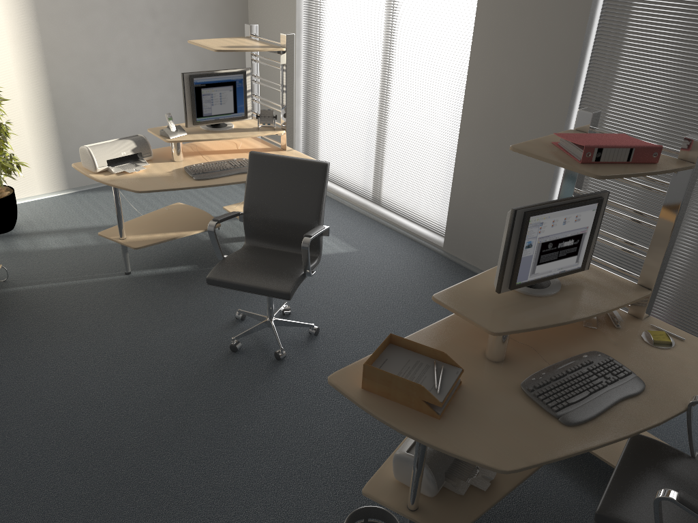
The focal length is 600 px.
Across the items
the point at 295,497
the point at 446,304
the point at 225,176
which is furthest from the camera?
the point at 225,176

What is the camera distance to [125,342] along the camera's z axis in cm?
359

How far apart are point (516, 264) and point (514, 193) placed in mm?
1820

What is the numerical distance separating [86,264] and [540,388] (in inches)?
134

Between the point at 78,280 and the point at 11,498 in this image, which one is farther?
the point at 78,280

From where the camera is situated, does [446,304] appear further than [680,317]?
No

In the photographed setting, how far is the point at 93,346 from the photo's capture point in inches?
139

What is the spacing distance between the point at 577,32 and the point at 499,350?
6.95ft

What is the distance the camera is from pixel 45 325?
3.69 meters

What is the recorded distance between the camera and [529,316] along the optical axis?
2.42 m

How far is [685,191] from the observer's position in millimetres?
2433

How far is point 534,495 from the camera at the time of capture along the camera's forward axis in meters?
2.75

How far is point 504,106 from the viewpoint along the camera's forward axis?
3.99 metres

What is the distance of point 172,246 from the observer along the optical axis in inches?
184

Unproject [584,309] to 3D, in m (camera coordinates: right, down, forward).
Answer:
(0.97, 0.20, 2.49)

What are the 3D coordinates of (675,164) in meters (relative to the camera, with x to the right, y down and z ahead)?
(1.27, -0.38, 2.35)

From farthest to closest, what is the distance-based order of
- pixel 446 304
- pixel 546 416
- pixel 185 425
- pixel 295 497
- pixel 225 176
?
1. pixel 225 176
2. pixel 185 425
3. pixel 295 497
4. pixel 446 304
5. pixel 546 416

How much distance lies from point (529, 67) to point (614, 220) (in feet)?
3.56

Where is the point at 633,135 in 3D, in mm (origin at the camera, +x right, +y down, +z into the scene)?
(1628, -724, 3459)

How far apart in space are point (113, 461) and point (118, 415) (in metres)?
0.31

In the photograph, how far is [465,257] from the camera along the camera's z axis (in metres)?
4.63

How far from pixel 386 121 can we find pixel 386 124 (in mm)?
30

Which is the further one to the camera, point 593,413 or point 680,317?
point 680,317
